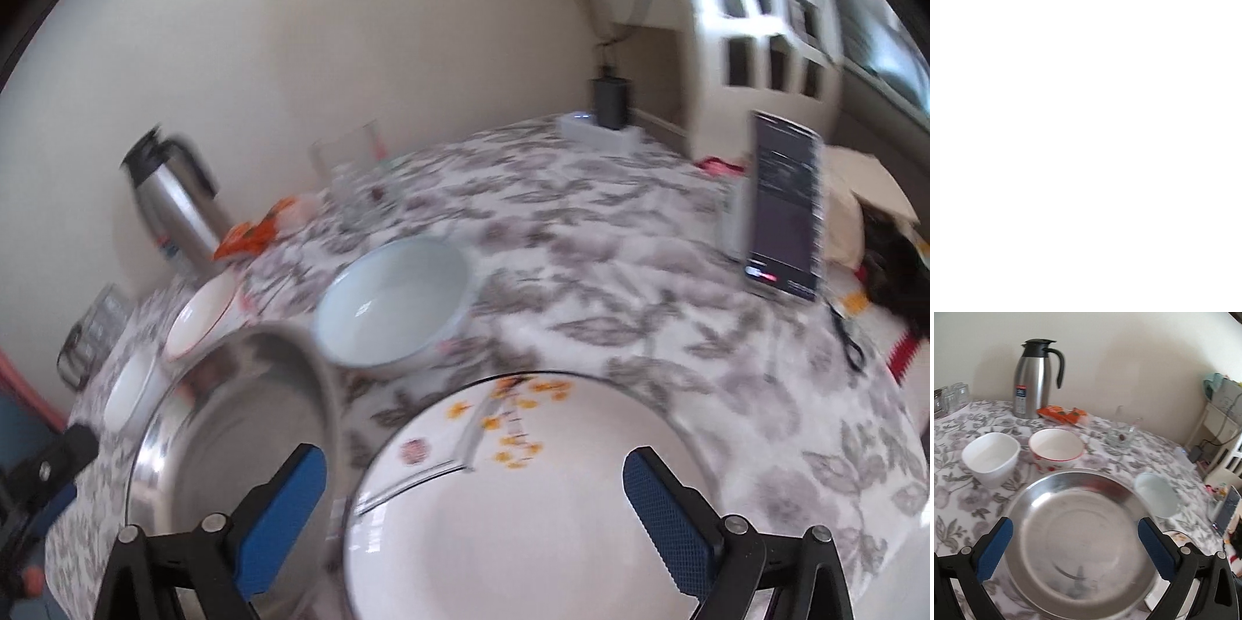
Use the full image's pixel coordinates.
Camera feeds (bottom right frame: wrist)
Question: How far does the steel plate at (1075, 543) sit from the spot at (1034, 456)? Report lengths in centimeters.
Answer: about 16.9 centimeters

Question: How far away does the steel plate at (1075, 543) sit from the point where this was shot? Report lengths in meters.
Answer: about 0.195 meters

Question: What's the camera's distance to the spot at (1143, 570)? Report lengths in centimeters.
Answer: about 17.0 centimeters

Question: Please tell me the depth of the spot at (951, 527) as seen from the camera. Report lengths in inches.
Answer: about 6.3 inches

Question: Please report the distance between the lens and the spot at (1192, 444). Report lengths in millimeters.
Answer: about 659 millimeters

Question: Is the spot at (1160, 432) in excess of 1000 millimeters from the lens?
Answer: no

